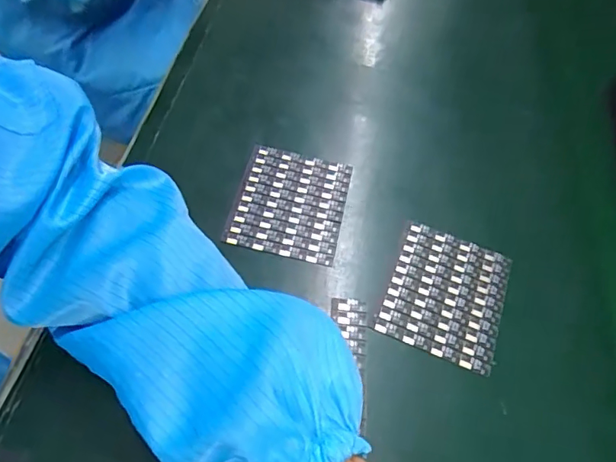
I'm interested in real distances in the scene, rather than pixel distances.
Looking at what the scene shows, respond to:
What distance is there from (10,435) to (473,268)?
315 millimetres

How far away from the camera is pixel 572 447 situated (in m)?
0.31

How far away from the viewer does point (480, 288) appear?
36.3 centimetres

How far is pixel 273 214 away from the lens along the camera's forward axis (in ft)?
1.25

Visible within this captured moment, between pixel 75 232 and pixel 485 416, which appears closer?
pixel 75 232

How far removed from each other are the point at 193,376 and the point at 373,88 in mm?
337

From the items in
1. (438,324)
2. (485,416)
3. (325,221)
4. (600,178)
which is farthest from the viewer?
(600,178)

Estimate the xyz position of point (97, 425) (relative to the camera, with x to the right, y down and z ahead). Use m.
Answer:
(-0.122, 0.113, 0.290)

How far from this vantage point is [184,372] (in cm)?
23.7

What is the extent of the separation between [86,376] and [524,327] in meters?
0.30

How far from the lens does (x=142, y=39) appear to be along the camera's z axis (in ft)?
2.34

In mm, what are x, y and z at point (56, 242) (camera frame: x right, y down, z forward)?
(-137, 6, 272)

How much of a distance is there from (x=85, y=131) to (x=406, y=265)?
22.9 cm

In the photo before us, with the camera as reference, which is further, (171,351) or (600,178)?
(600,178)

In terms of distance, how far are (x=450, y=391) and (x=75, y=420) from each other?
22.8 cm

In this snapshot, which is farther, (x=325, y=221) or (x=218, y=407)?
(x=325, y=221)

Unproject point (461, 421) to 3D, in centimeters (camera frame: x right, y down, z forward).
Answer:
(9.4, 11.7, 30.8)

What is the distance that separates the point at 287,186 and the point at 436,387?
0.605 feet

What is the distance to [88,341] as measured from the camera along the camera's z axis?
0.26 metres

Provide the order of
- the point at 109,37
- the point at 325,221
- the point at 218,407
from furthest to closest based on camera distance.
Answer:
the point at 109,37
the point at 325,221
the point at 218,407

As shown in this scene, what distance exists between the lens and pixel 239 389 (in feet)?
0.72

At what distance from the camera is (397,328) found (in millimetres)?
340

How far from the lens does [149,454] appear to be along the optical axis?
0.28m
